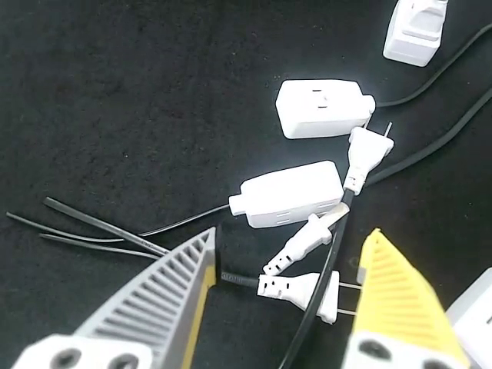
Operator: Width of the plug at x=315, y=108 please. In inches, please.
Robot: 1.3
Operator: How far is the plug at x=315, y=108 from me, looking through this camera in inches?
Robot: 7.6
Operator: So how long's the plug at x=315, y=108 in inches?
Robot: 2.2
